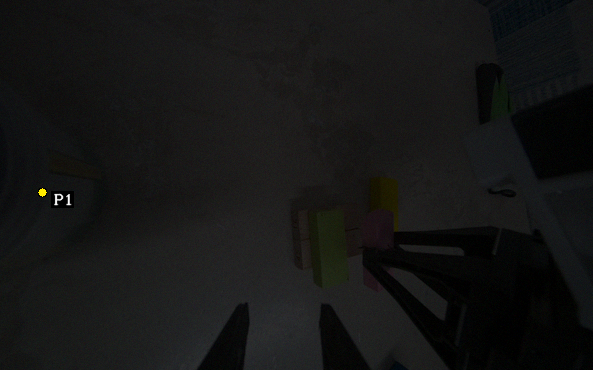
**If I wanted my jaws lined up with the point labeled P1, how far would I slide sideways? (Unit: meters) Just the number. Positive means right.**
-0.090

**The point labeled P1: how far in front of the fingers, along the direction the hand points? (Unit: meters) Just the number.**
0.007

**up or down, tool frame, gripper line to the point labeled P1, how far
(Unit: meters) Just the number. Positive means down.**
-0.048

